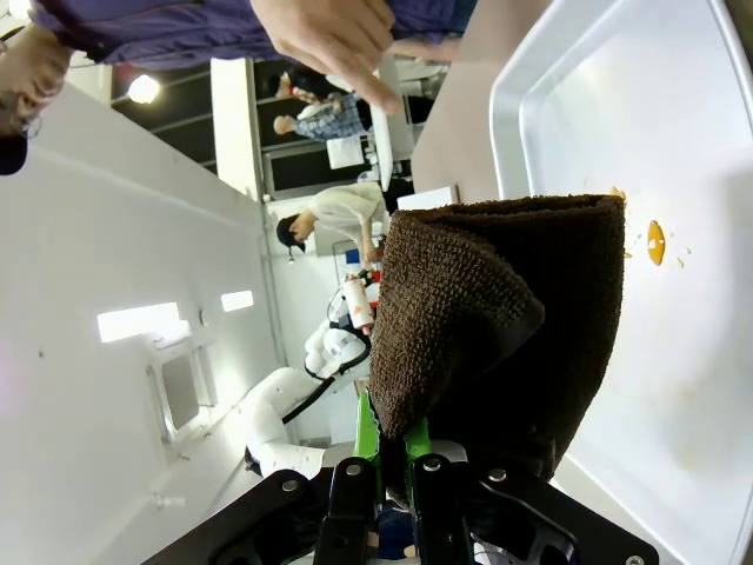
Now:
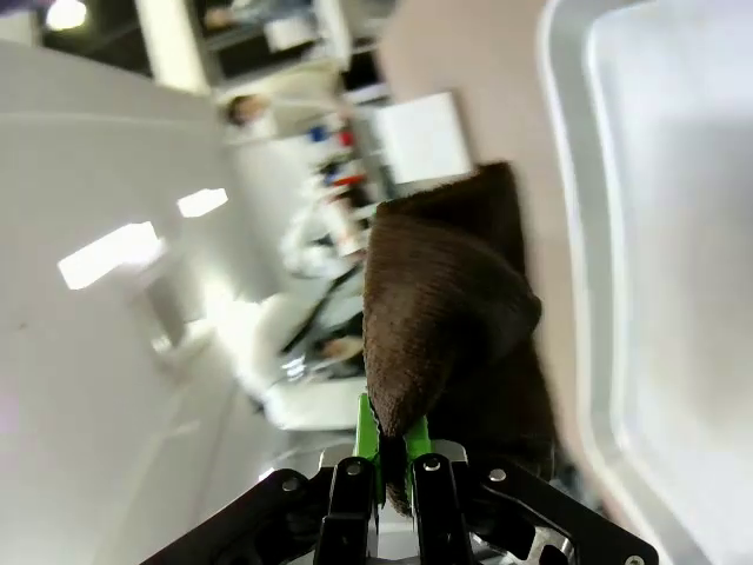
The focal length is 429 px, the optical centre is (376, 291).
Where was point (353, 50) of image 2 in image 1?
[393, 174]
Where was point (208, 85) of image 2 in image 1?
[261, 193]
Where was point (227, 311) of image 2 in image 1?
[237, 404]
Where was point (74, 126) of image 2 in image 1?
[131, 193]
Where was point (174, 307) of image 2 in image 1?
[189, 388]
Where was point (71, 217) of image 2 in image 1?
[110, 274]
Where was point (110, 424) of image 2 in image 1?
[101, 472]
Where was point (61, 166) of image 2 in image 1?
[112, 225]
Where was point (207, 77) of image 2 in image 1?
[261, 186]
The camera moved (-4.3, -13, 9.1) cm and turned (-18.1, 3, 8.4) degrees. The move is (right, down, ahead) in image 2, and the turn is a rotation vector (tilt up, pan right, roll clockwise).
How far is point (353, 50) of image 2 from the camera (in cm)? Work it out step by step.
In image 1: (393, 174)
Lens distortion: too large to triangulate
Depth: about 162.0 cm
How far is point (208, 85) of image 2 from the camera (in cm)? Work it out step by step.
In image 1: (261, 193)
Lens distortion: too large to triangulate
Depth: about 550.3 cm
